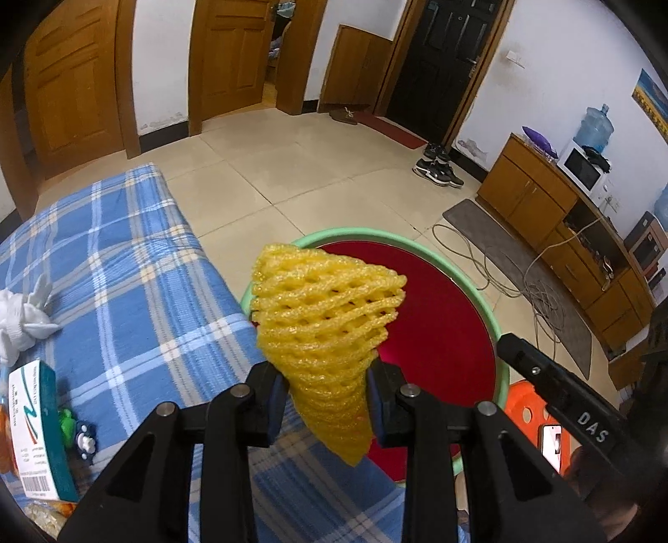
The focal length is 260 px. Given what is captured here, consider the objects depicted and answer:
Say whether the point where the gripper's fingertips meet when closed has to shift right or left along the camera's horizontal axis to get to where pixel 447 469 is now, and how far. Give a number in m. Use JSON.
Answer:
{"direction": "right", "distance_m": 0.027}

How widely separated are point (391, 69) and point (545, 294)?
2.387 metres

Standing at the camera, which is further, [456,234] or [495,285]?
[456,234]

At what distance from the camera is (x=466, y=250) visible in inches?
46.58

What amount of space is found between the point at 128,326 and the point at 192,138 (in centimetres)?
171.8

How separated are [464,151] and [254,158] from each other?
1.769 meters

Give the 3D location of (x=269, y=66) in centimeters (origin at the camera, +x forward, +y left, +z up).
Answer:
(208.7, 68.2, 233.8)

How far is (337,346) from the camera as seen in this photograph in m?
0.078

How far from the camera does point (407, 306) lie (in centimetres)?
30.8

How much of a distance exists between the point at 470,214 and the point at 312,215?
1021 millimetres

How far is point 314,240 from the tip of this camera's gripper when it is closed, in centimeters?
12.8

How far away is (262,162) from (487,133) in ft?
5.942

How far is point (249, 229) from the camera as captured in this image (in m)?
0.965

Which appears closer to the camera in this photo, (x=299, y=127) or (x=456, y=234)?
(x=456, y=234)

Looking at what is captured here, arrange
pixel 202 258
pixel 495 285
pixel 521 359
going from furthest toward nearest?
pixel 495 285 → pixel 202 258 → pixel 521 359

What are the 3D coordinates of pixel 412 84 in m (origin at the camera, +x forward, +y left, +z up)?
(1.945, -0.816, 1.923)

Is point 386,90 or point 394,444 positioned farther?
point 386,90

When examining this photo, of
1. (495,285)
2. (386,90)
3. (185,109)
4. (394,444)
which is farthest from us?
(386,90)

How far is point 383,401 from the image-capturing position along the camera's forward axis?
0.074 m

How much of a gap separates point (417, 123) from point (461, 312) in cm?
258.2

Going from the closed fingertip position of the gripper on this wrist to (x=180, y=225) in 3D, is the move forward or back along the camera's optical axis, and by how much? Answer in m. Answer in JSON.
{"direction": "forward", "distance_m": 0.067}

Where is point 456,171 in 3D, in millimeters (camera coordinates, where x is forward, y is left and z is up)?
(1840, -1054, 874)

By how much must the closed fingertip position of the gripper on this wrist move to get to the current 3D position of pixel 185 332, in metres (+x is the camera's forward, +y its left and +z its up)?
(0.016, 0.095, -0.002)

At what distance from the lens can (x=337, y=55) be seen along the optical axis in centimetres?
153.9

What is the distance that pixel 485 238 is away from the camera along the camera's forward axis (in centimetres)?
128.8

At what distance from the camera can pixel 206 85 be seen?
1.325 metres

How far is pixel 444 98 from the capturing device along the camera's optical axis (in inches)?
70.78
